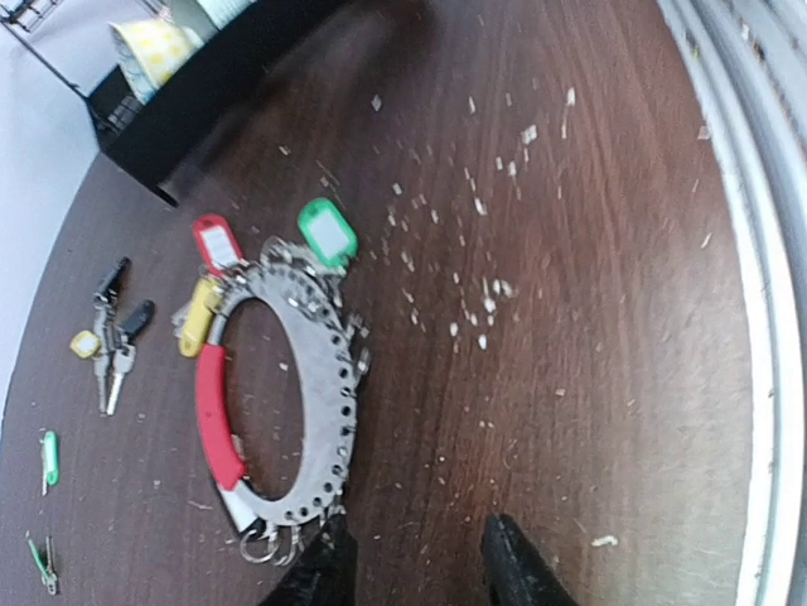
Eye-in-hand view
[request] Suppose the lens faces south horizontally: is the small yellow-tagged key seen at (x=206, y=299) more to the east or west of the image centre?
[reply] East.
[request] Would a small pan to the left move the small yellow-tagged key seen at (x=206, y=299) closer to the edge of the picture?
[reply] No.
